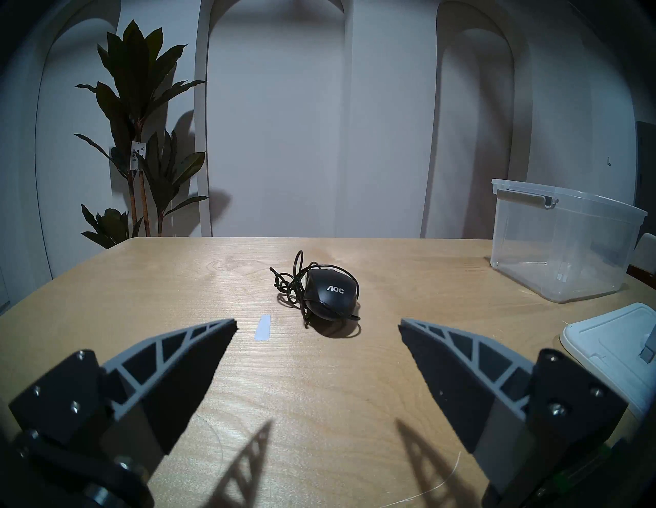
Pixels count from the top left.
proximity winner the spot at (516, 246) vs the spot at (336, 307) = the spot at (336, 307)
dist the spot at (89, 133) to the mouse at (330, 294) = 181.6 cm
the spot at (295, 70) depth estimate = 131.8 cm
est. distance the spot at (414, 429) to the spot at (295, 70) = 165.9 cm
depth order the mouse at (330, 294) vs the spot at (89, 133) - farther = the spot at (89, 133)
